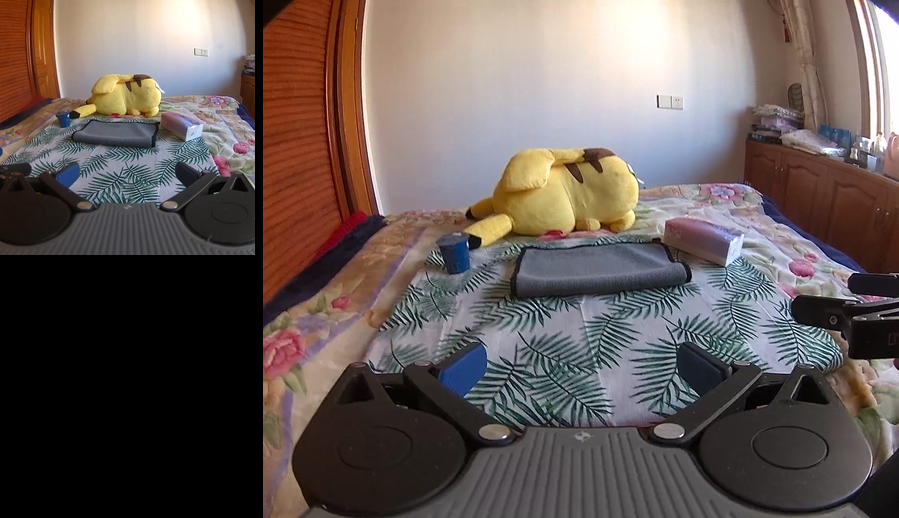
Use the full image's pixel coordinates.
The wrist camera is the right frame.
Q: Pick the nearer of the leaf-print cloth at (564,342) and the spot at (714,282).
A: leaf-print cloth at (564,342)
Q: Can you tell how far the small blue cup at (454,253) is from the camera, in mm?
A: 496
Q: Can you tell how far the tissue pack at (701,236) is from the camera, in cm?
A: 52.7
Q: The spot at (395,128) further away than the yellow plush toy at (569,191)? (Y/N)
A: Y
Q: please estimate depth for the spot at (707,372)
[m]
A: 0.103
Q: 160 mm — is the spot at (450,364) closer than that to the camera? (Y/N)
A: Y
